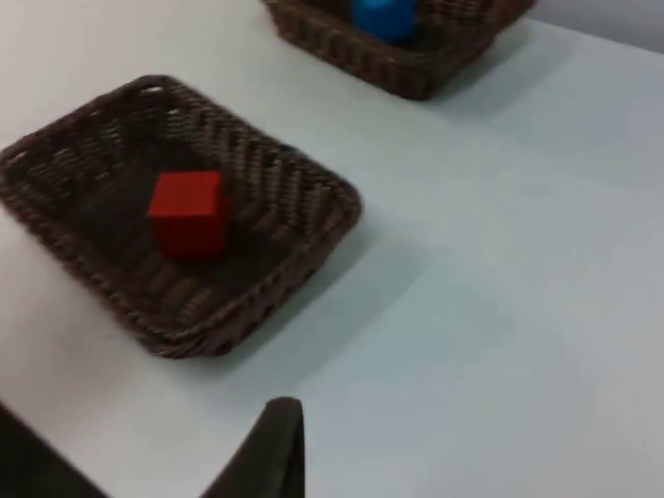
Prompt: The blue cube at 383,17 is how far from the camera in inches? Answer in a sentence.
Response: The distance between the camera and the blue cube at 383,17 comes out to 26.3 inches.

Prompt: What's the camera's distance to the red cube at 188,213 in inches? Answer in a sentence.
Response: Measured from the camera, the red cube at 188,213 is 18.9 inches away.

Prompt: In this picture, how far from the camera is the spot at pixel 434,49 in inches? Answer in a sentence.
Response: The spot at pixel 434,49 is at a depth of 27.5 inches.

